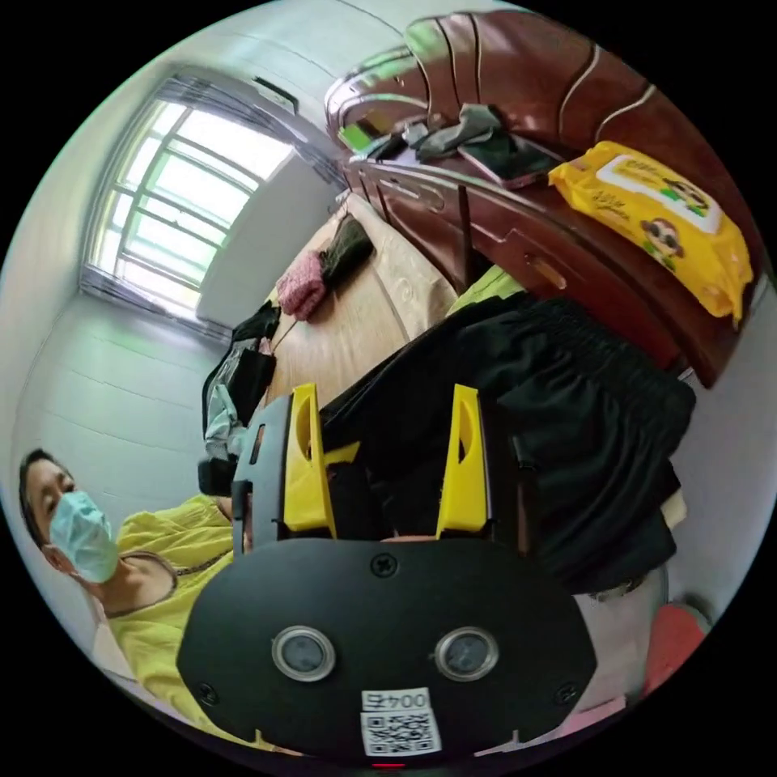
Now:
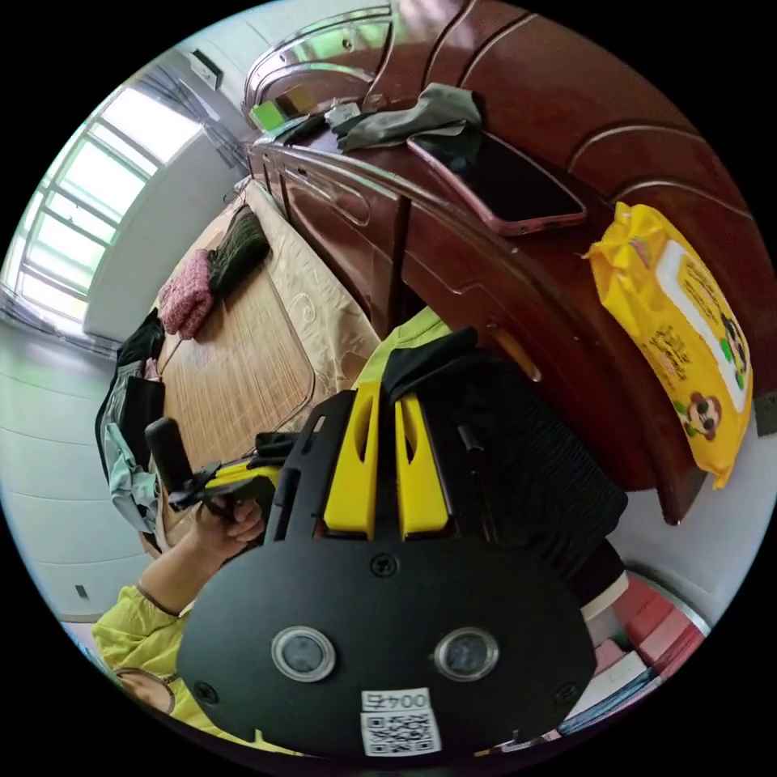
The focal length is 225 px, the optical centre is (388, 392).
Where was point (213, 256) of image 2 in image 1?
[324, 256]
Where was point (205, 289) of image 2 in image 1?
[318, 280]
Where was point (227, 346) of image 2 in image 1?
[336, 325]
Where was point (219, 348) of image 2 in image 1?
[330, 327]
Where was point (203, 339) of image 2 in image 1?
[315, 321]
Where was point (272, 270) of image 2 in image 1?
[376, 264]
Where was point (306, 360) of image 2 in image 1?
[403, 330]
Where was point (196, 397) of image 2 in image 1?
[304, 367]
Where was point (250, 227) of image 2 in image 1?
[355, 230]
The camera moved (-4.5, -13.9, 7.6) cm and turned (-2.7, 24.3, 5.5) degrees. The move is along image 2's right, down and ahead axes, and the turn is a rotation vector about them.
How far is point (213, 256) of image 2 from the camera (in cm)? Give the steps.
In image 1: (324, 256)
Lens distortion: too large to triangulate
Depth ≈ 85.1 cm
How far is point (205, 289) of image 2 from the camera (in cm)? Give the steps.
In image 1: (318, 280)
Lens distortion: too large to triangulate
Depth ≈ 73.7 cm
